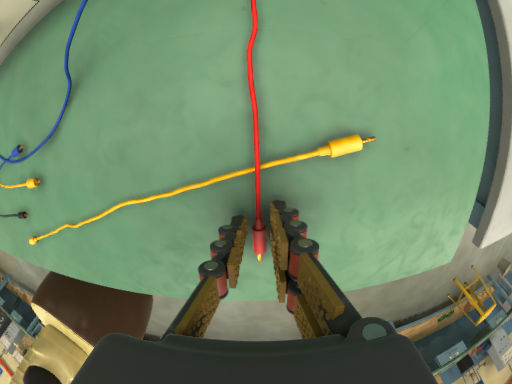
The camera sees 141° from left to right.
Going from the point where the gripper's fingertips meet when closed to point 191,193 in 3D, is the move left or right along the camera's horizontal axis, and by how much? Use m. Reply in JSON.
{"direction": "left", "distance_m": 0.059}

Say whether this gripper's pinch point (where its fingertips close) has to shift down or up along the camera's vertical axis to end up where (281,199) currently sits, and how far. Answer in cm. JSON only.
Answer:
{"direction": "up", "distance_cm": 2.7}

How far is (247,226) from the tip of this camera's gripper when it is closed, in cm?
2.7

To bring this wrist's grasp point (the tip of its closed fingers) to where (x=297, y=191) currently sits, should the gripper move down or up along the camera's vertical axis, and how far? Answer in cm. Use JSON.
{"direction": "up", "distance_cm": 3.4}

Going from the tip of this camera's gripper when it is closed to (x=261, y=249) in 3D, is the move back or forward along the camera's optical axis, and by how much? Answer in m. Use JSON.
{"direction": "forward", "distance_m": 0.019}

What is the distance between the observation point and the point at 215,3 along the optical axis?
4.49 inches

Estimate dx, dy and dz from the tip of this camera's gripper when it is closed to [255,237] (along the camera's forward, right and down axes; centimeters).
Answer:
(1.5, -0.2, 0.6)

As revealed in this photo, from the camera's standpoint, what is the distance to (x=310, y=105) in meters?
0.147

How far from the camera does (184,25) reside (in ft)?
0.398

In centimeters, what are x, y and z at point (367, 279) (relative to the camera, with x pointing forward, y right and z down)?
(22.1, 14.1, 11.1)

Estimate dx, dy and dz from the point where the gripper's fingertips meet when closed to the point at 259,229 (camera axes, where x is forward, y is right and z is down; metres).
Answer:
(0.012, 0.001, -0.001)

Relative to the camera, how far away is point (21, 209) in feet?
0.650

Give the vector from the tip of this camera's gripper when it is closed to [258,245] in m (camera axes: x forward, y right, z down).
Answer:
(0.017, 0.000, 0.014)

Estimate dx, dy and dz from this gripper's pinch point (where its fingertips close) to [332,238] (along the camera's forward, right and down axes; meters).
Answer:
(0.029, 0.075, 0.013)

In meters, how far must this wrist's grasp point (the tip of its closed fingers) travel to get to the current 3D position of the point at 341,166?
0.090

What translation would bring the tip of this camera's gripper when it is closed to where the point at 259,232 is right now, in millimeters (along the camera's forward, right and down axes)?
(11, 1, 1)

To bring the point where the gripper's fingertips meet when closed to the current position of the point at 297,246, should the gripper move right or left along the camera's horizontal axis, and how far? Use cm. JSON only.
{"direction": "right", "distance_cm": 1.8}

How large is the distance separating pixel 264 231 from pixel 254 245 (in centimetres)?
1.8

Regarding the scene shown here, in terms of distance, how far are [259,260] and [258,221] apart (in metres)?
0.047
